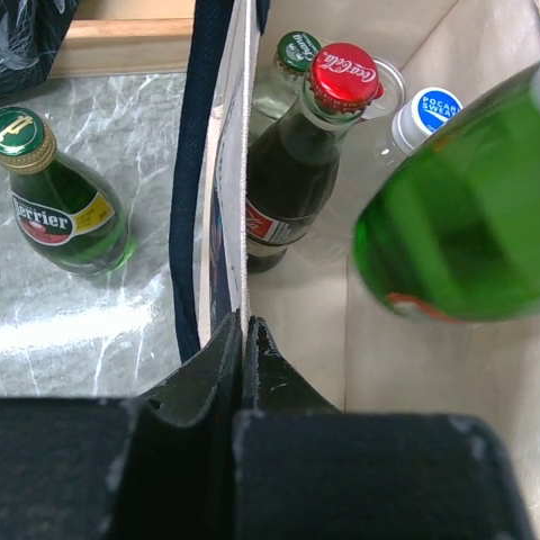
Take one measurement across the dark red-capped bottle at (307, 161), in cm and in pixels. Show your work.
Physical size ≈ 4.5 cm
Opposite edges: (258, 137), (336, 176)
Apparent size = √((336 - 258)² + (176 - 137)²) = 87 px
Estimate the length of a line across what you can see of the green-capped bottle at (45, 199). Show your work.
Physical size ≈ 5.3 cm
Opposite edges: (19, 226), (81, 164)
Apparent size = √((81 - 19)² + (226 - 164)²) = 88 px
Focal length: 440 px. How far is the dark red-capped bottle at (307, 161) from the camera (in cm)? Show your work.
Distance = focal length · physical size / apparent size = 440 · 4.5 / 87 = 22.8 cm
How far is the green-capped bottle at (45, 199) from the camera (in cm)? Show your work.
Distance = focal length · physical size / apparent size = 440 · 5.3 / 88 = 26.5 cm
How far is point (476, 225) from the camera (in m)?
0.11
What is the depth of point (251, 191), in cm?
24.8
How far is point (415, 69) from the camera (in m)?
0.30
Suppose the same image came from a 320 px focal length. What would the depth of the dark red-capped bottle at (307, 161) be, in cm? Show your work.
Distance = focal length · physical size / apparent size = 320 · 4.5 / 87 = 16.6 cm
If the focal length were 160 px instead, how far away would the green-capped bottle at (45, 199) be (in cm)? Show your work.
Distance = focal length · physical size / apparent size = 160 · 5.3 / 88 = 9.6 cm
